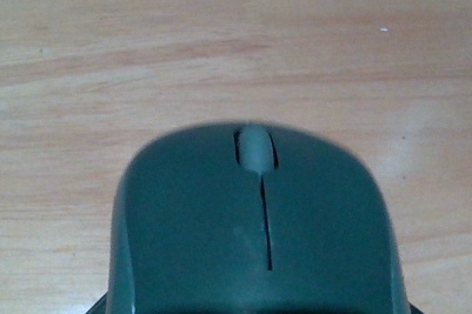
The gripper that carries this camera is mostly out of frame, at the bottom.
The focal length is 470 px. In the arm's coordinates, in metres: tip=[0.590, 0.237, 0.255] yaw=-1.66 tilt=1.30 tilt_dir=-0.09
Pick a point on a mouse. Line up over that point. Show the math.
Mouse: at (260, 300)
Going straight down, the gripper lands at: (244, 303)
Offset right in the picture ≈ -0.001 m
Offset up in the picture ≈ -0.013 m
Picture right, in the arm's axes = (cos(yaw), sin(yaw)) = (cos(-1.66), sin(-1.66)) = (-0.089, -0.996)
Picture up, in the arm's axes = (-sin(yaw), cos(yaw)) = (0.996, -0.089)
Move = offset right × picture right + offset up × picture up = -0.001 × (-0.089, -0.996) + (-0.013) × (0.996, -0.089) = (-0.013, 0.002) m
New position = tip + move = (0.590, 0.237) + (-0.013, 0.002) = (0.577, 0.239) m
Length of the move = √((-0.013)² + 0.002²) = 0.013 m
Lined up before the move (within 0.02 m)? 0.013 < 0.02, so yes
